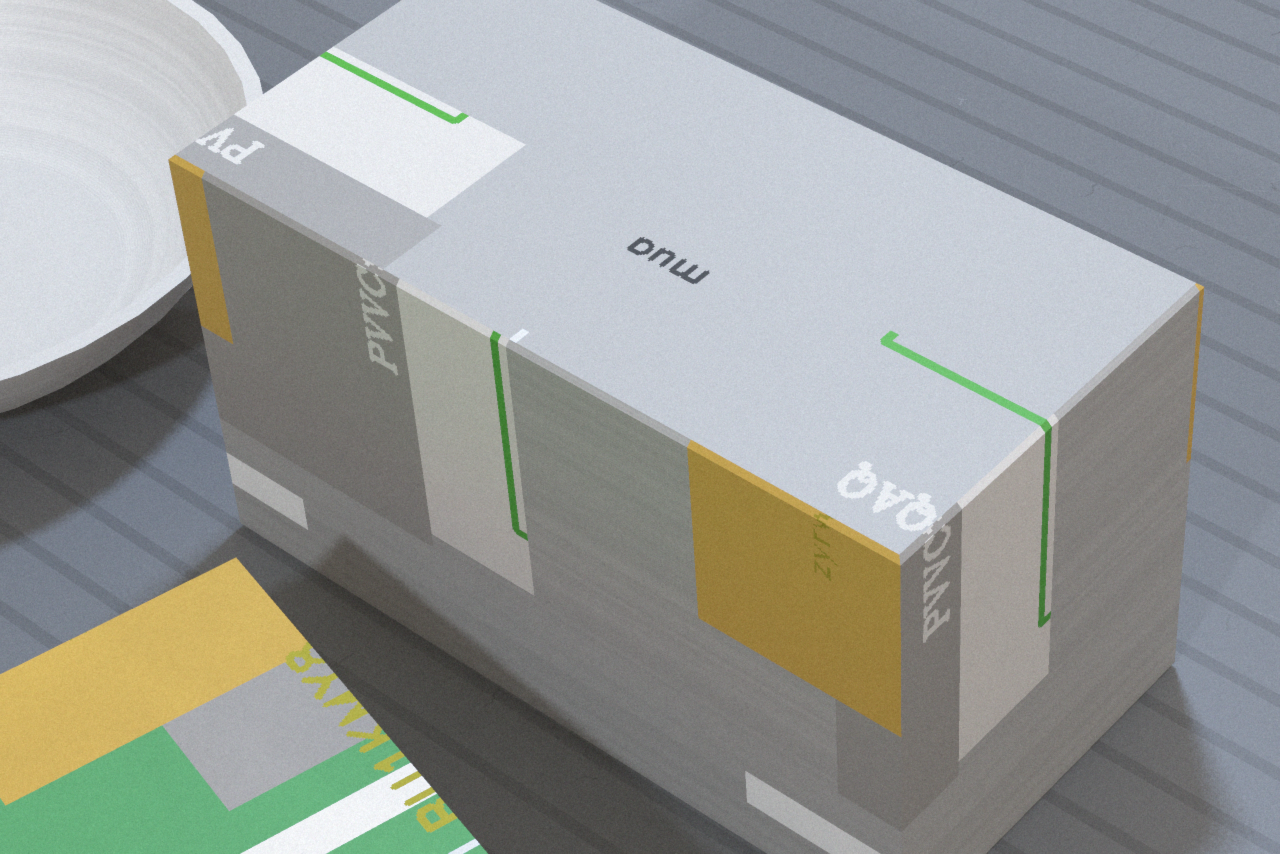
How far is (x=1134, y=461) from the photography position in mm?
439

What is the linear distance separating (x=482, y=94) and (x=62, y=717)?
10.7 cm

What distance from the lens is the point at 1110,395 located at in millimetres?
424

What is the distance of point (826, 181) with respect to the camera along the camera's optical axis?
0.451 m

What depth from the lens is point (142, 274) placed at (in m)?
0.551

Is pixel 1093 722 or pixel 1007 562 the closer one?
pixel 1007 562

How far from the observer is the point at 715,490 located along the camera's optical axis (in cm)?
41.6

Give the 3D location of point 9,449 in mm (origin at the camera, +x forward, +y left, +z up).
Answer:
(531, 103, -4)

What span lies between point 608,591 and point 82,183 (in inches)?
6.68

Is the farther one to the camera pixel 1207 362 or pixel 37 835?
pixel 1207 362

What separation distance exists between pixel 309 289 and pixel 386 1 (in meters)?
0.170

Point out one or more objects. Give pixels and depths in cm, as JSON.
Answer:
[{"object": "box", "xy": [700, 416], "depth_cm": 41.8}]

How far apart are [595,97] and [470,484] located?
59mm

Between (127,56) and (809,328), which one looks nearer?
(809,328)

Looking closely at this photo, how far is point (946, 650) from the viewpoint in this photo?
16.47 inches

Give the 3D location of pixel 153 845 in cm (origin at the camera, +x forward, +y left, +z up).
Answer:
(42.2, 6.3, -5.4)

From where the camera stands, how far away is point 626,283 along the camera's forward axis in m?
0.438

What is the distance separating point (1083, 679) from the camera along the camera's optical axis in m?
0.457
